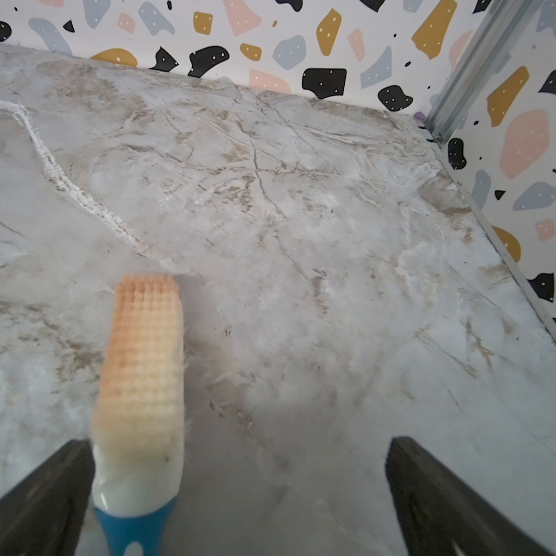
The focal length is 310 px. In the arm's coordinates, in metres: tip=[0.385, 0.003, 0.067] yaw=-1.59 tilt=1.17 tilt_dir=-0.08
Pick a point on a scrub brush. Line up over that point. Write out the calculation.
Scrub brush: at (142, 375)
Going straight down, the gripper lands at: (224, 483)
Gap right in the picture ≈ -0.039 m
Gap up in the picture ≈ 0.029 m
Picture right, in the arm's axes = (cos(yaw), sin(yaw)) = (cos(-1.59), sin(-1.59)) = (-0.019, -1.000)
Picture up, in the arm's axes = (-sin(yaw), cos(yaw)) = (1.000, -0.019)
Move = gap right × picture right + gap up × picture up = -0.039 × (-0.019, -1.000) + 0.029 × (1.000, -0.019) = (0.030, 0.038) m
Goal = tip + move = (0.385, 0.003) + (0.030, 0.038) = (0.415, 0.041) m
Length of the move = √(0.030² + 0.038²) = 0.048 m
Lined up already (within 0.02 m)? 0.048 ≥ 0.02, so no
